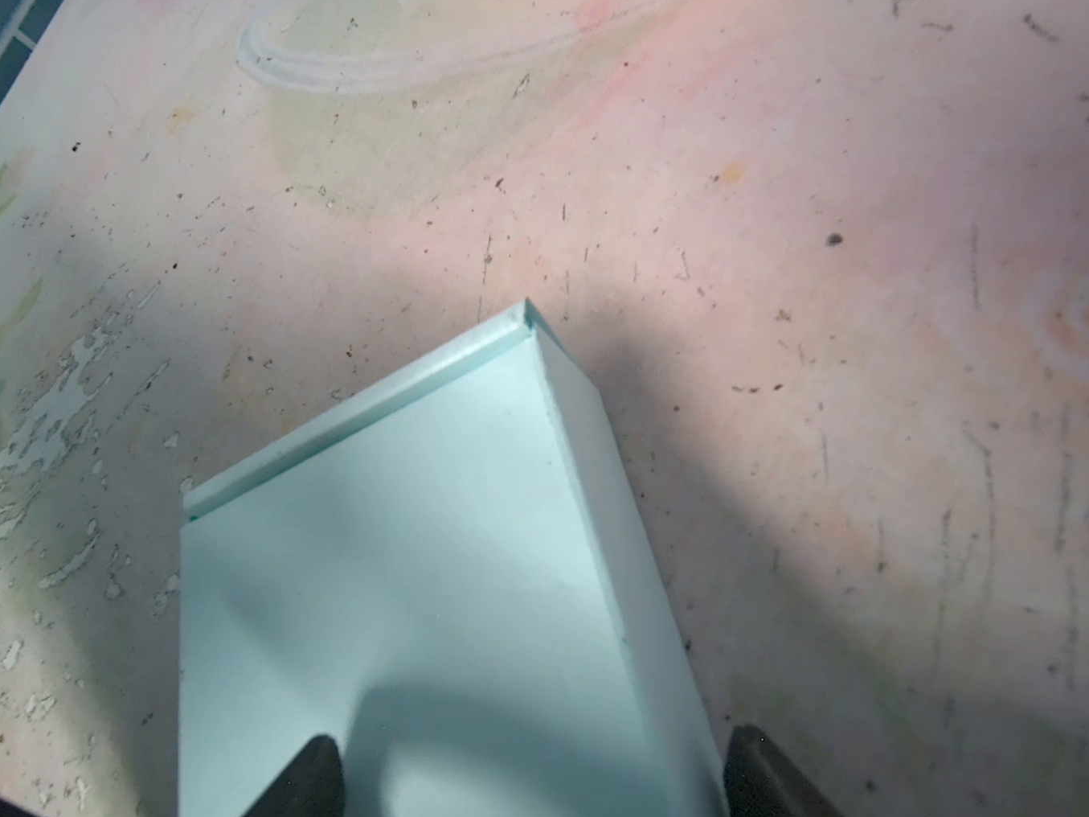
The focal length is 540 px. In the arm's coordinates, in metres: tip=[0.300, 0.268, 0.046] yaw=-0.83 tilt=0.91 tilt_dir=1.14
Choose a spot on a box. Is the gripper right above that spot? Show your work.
Box: at (424, 603)
Going straight down, the gripper lands at: (520, 761)
Error right in the image: about -0.014 m
Error up in the image: about 0.025 m
Image right, in the arm's axes = (cos(yaw), sin(yaw)) = (cos(-0.83), sin(-0.83)) = (0.675, -0.738)
Image up, in the arm's axes = (-sin(yaw), cos(yaw)) = (0.738, 0.675)
Move = error right * image right + error up * image up = -0.014 * (0.675, -0.738) + 0.025 * (0.738, 0.675) = (0.009, 0.027) m
Goal = tip + move = (0.300, 0.268) + (0.009, 0.027) = (0.309, 0.295) m
Length of the move = sqrt(0.009^2 + 0.027^2) = 0.028 m
Lined up (within 0.02 m)? 0.028 >= 0.02, so no
